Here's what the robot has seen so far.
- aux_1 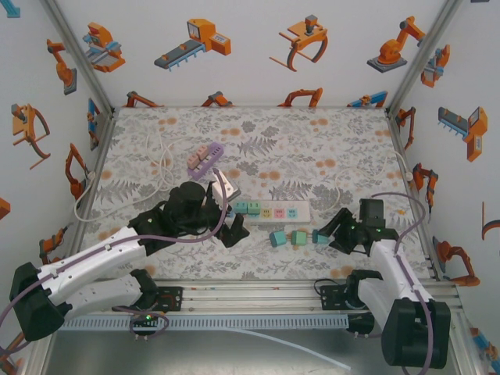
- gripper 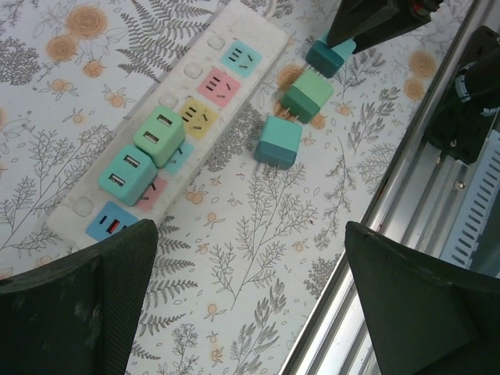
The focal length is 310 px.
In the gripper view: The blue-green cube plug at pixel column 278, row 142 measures 4.1 centimetres across.
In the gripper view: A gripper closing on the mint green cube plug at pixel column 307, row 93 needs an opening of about 5.2 centimetres.
